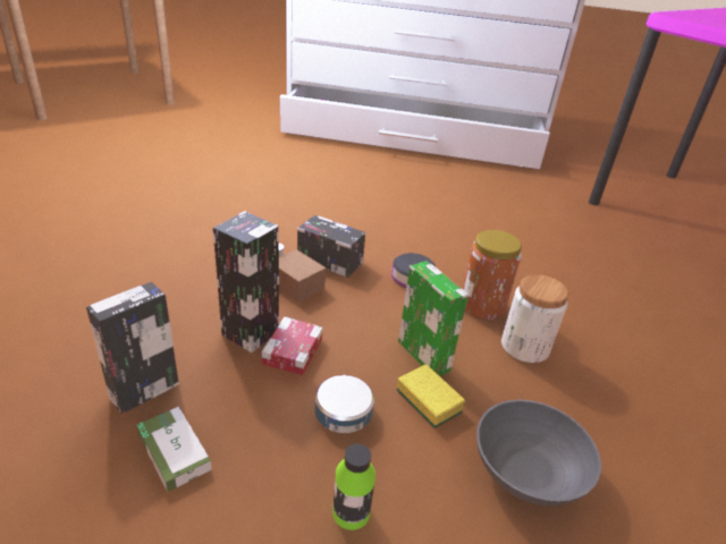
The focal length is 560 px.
Please report the distance between the lens and the jar at (491, 273). Answer in inches. Just the number.
37.9

Guess how far the can at (344, 404) is from the lens. Answer in inches. Just the number.
31.0

How far does the camera sit from the box at (134, 345)? Answer in inches. Just the number.
29.2

For this image, determine the depth of the surface at (293, 125). Answer in inches. Just the number.
64.9

Tell me the distance from the viewpoint to the surface at (70, 48). Answer in inches. Just the number.
89.5

What's the distance to the surface at (247, 364) from the camera position? Answer in inches. Just the number.
34.8

Tell me the distance between the camera and the surface at (104, 58). Answer in inches. Just the number.
86.4

Please tell me the depth of the surface at (613, 175) as seen from the camera. Answer in inches. Just the number.
64.4

